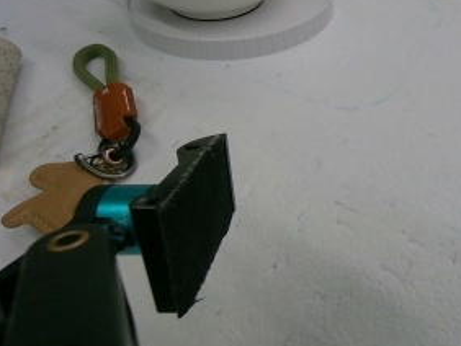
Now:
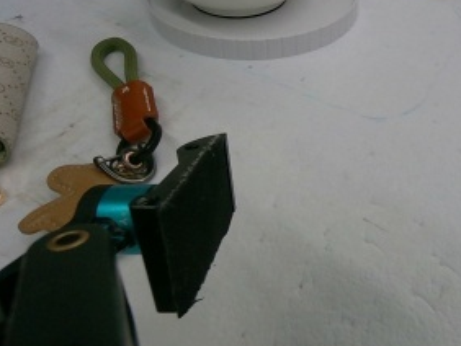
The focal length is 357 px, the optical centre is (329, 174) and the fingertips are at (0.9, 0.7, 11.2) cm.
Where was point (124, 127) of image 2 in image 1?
[105, 127]
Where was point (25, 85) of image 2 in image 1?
[8, 92]
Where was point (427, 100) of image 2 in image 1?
[398, 90]
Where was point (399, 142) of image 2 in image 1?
[371, 130]
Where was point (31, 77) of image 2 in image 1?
[15, 84]
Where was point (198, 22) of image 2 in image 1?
[177, 26]
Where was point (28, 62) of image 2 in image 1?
[11, 70]
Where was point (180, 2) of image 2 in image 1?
[160, 8]
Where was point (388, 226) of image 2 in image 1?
[359, 207]
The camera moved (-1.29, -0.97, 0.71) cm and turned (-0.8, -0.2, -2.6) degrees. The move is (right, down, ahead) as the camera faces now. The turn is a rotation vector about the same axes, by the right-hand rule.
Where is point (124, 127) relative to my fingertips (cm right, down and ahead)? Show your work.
In image 1: (105, 127)
Lens distortion: small, but the shift is too small to rely on once the turn is undone
Depth by eye ~ 18.4 cm
Right of the camera = (x - centre x) * depth / focal length = (124 - 329) * 18.4 / 357 = -10.6 cm
Down from the camera = (y - centre y) * depth / focal length = (127 - 174) * 18.4 / 357 = -2.4 cm
From the fingertips = (right, down, depth) - fingertips = (-10.6, -2.4, 18.4) - (0.9, 0.7, 11.2) = (-11.5, -3.1, 7.2) cm
Would closing now pinch that exact spot? no
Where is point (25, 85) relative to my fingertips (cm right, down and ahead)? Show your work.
In image 1: (8, 92)
Lens distortion: small
Without the rotation = (8, 92) rotated by (0.8, 0.2, 2.6) degrees = (13, 73)
Parallax in x = 13 - 25 = -12 px
Pixels from centre = 13 - 329 = -316 px
Depth = (focal length * move right - pixels from centre * move ahead) / parallax = (357 * (-1.29) - (-316) * 0.71) / (-12) = (-460.53 - (-224.36)) / (-12) = -236.17 / (-12) = 19.7 cm
Right of the camera ~ -17.0 cm
Down from the camera ~ -5.0 cm
From the fingertips = (right, down, depth) - fingertips = (-17.0, -5.0, 19.7) - (0.9, 0.7, 11.2) = (-17.9, -5.7, 8.5) cm
Would closing now pinch that exact spot? no
